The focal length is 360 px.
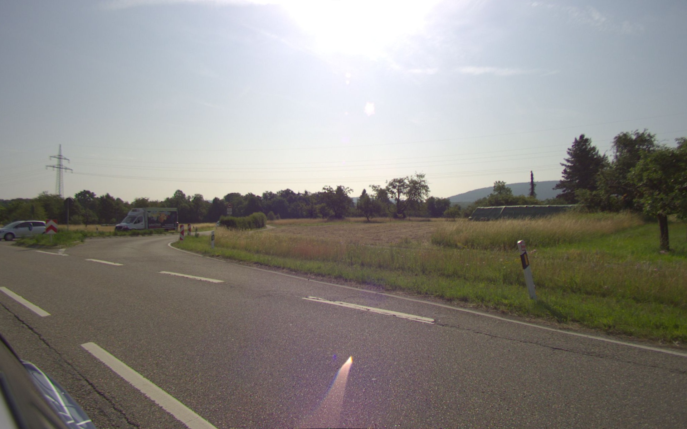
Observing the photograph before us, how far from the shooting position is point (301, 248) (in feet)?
46.3

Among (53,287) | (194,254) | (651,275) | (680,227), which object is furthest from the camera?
(680,227)

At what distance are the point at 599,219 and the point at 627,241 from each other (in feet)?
30.9

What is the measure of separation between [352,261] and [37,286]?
7959 mm

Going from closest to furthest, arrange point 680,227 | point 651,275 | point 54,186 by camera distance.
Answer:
point 651,275 < point 54,186 < point 680,227

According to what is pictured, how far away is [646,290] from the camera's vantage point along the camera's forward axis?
6.21 m

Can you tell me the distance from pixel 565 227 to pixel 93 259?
71.1ft

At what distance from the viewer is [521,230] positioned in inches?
627

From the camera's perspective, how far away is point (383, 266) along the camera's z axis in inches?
413

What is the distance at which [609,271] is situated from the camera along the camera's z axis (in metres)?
7.98

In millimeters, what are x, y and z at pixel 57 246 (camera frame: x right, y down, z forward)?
(-15059, 1738, 19116)

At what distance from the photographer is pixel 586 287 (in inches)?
267

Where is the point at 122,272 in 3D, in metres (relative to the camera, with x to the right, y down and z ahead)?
(-6.01, 1.62, 9.93)

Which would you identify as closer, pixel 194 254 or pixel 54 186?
pixel 194 254

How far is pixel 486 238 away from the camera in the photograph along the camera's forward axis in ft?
53.9

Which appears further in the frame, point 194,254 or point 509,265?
point 194,254

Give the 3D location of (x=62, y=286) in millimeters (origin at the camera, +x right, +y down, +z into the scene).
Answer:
(-6109, 1578, 7900)

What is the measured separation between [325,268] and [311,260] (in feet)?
7.54

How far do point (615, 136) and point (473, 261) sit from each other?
1255 inches

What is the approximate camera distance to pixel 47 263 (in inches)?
495

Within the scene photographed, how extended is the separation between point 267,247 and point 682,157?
52.6 feet

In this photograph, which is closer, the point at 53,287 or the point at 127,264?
the point at 53,287

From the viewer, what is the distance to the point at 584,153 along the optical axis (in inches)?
2980
